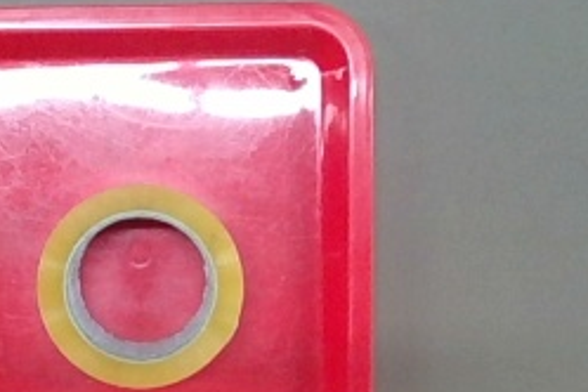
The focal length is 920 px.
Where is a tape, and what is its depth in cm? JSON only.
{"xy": [116, 360], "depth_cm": 49.9}
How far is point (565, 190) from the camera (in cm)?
54.6
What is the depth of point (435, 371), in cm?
55.8
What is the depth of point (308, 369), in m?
0.56
